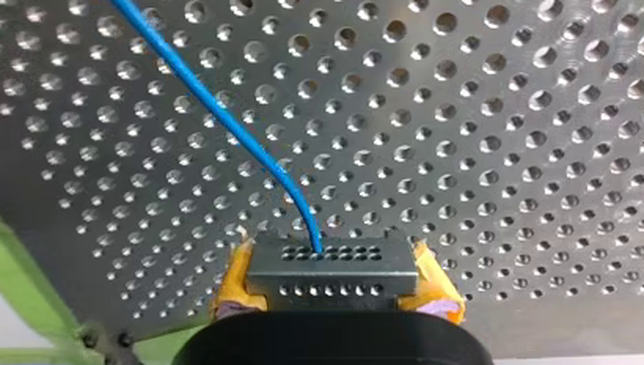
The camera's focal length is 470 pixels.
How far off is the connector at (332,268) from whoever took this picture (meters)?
0.115 meters
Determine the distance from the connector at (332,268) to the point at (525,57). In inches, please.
5.4 inches
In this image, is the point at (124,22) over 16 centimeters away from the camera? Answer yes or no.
yes
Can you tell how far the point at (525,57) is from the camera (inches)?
7.8 inches
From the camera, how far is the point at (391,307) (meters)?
0.116 meters
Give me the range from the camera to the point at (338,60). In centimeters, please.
20.6 centimeters
